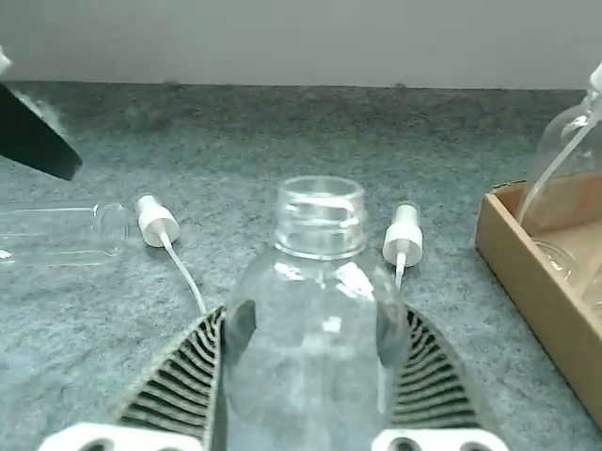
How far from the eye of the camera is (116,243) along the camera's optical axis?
0.957 ft

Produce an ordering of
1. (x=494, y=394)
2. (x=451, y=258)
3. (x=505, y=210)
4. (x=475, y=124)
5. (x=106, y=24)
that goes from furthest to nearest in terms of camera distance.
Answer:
(x=106, y=24) → (x=475, y=124) → (x=451, y=258) → (x=505, y=210) → (x=494, y=394)

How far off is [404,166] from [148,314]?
0.212 metres

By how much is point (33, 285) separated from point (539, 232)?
314mm

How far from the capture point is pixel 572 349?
188 mm

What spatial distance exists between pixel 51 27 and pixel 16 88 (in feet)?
0.312

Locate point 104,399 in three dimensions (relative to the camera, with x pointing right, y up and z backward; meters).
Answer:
(-0.103, -0.086, -0.211)

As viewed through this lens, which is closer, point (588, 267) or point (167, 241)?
point (588, 267)

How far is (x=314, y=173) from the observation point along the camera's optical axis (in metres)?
0.333

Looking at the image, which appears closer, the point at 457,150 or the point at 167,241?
the point at 167,241

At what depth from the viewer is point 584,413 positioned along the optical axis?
0.619 ft

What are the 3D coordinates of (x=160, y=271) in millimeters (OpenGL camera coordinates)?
(-97, -29, -272)

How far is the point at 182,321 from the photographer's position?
0.794ft

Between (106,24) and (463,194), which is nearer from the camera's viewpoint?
(463,194)

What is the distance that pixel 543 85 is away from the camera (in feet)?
1.320

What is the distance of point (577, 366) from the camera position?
18.8 centimetres

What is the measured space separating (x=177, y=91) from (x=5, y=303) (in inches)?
11.04

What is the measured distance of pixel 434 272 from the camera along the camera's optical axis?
0.252m

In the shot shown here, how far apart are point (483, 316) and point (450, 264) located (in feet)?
0.126

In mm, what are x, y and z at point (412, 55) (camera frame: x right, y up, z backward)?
(96, 163, -407)

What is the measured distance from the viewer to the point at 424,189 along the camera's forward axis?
310mm

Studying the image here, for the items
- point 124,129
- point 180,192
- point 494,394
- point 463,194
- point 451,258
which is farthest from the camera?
point 124,129

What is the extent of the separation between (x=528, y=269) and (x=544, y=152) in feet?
0.188
